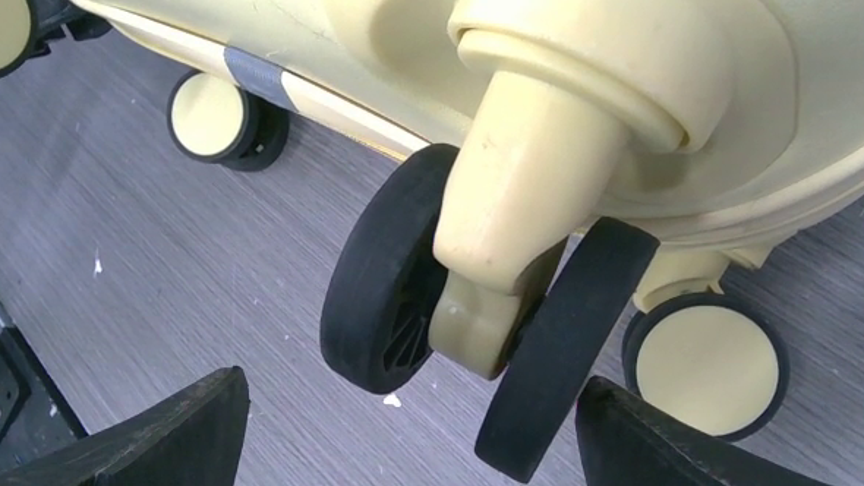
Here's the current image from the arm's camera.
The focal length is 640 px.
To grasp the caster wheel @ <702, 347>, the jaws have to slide right.
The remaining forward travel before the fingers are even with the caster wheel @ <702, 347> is 5.7cm.
